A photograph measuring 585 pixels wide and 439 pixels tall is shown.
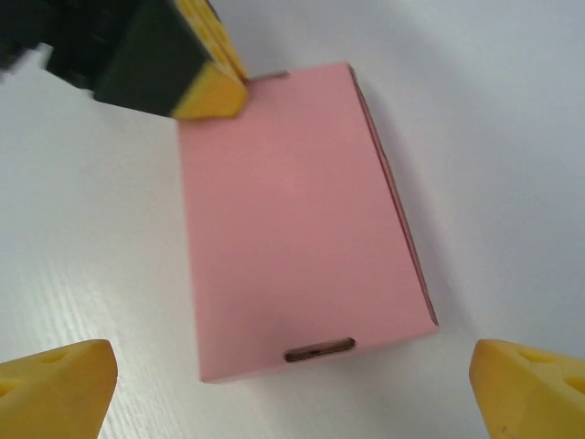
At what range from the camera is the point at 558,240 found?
0.635 ft

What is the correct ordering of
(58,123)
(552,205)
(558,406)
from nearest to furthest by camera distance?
(558,406), (552,205), (58,123)

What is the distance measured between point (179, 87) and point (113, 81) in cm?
2.8

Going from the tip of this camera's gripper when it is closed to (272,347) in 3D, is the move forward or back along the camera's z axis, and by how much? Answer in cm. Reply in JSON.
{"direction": "forward", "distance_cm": 5.0}

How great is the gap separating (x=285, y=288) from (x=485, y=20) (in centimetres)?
24.5

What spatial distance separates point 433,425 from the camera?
165 millimetres

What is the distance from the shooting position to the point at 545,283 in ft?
0.609

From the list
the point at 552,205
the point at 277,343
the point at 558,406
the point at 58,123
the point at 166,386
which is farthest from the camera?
the point at 58,123

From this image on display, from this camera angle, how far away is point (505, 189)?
0.206 meters

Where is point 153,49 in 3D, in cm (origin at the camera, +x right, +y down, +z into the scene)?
(-6.0, -7.2, 15.1)

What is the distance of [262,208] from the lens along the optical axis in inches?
6.63

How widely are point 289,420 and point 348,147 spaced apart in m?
0.134

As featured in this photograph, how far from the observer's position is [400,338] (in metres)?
0.141

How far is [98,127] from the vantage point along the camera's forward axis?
0.230 meters

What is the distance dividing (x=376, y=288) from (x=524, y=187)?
0.124 m

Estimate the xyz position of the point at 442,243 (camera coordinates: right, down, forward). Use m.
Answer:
(0.082, 0.014, 0.197)

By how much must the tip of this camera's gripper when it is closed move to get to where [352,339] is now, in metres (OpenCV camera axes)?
(0.022, 0.013, 0.049)

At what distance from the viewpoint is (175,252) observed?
195mm

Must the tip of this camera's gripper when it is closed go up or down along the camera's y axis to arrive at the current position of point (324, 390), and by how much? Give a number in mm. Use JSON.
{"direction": "down", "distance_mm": 48}

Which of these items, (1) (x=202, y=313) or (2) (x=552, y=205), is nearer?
(1) (x=202, y=313)

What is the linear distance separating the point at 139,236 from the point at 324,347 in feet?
0.400

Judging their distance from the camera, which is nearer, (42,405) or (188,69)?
(42,405)

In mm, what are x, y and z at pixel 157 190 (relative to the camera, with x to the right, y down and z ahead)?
(-81, -17, 211)

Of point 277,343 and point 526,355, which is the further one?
point 277,343

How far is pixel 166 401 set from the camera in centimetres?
17.1

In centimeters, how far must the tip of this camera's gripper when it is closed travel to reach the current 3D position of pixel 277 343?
5.3

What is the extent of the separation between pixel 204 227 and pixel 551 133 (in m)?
0.215
